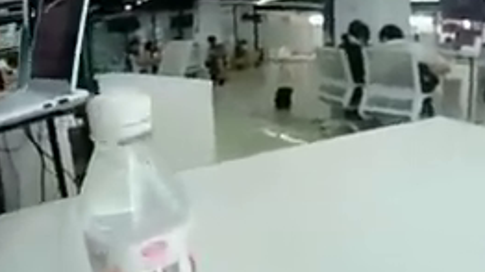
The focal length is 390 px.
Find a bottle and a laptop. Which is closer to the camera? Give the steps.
Bottle: at (134, 204), depth ≈ 18.5 cm
Laptop: at (52, 60), depth ≈ 61.4 cm
Depths: 18.5 < 61.4
Closer to the camera: bottle
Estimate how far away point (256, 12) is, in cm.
487.8
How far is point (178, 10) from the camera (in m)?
4.963
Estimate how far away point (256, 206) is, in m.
0.490
